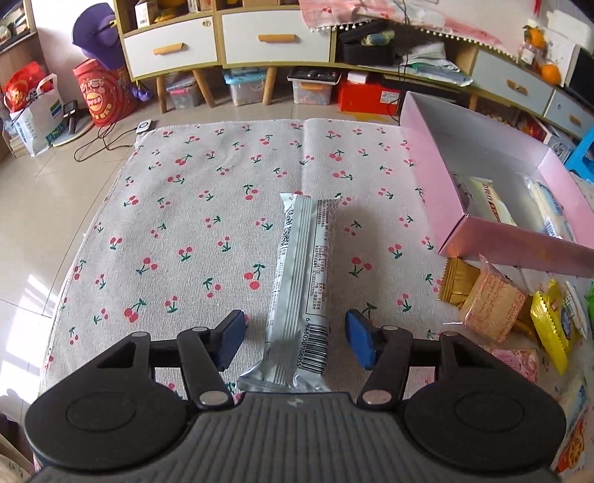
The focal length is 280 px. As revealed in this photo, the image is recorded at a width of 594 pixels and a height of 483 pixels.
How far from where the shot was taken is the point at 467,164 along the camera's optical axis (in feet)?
0.846

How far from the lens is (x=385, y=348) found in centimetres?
8.6

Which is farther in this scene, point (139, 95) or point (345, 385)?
point (139, 95)

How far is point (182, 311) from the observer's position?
164 millimetres

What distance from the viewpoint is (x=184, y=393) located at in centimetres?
13.4

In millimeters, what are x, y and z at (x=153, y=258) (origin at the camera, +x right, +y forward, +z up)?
(-104, 185, -4)

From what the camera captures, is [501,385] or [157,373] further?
[157,373]

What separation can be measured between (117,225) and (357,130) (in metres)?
0.258

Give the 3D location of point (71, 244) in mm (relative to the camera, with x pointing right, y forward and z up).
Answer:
(-647, 607, 24)

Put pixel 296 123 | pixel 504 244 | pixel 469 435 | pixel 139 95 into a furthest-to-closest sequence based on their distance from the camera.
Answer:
1. pixel 139 95
2. pixel 296 123
3. pixel 504 244
4. pixel 469 435

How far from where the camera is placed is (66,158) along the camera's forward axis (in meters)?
0.849

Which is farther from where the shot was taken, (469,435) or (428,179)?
(428,179)

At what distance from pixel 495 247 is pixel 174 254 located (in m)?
0.237

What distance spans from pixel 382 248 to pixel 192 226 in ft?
0.469

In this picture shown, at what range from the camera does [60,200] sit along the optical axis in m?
0.708

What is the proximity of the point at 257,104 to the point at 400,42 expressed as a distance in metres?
0.613

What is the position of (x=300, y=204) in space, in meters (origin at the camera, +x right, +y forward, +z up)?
(0.004, 0.178, 0.031)

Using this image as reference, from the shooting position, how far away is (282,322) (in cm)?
13.6

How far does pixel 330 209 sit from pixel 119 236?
168 mm

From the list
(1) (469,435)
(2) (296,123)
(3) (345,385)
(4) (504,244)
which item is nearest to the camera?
(1) (469,435)

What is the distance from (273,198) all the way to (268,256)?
2.15 inches

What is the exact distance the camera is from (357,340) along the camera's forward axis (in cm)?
11.6

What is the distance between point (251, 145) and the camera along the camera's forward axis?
0.859ft
